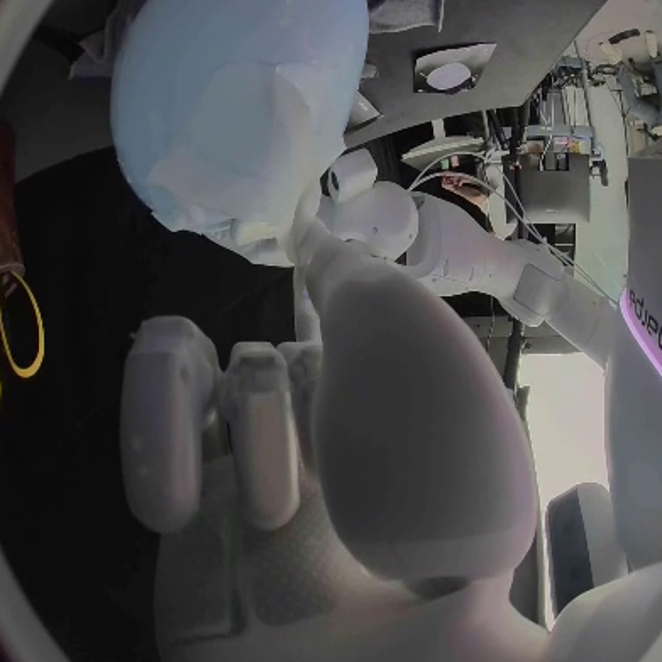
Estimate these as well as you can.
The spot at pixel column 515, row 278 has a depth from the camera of 0.31 meters.
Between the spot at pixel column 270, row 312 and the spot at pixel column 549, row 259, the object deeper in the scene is the spot at pixel column 270, row 312.
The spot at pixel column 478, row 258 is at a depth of 0.29 meters.
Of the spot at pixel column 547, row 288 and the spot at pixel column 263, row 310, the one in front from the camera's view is the spot at pixel column 547, row 288.
